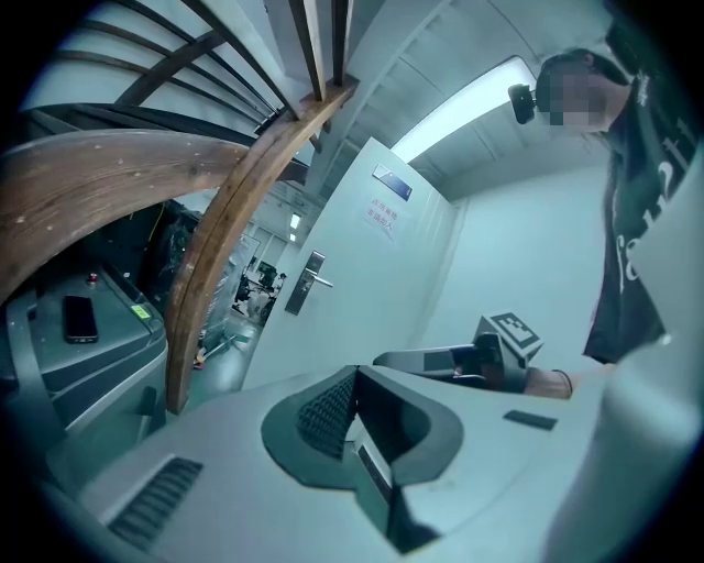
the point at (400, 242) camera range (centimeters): 102
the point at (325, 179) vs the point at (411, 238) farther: point at (325, 179)
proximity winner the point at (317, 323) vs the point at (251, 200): point at (251, 200)
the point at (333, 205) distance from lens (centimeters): 86
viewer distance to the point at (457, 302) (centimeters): 94
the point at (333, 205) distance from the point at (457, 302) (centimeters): 94
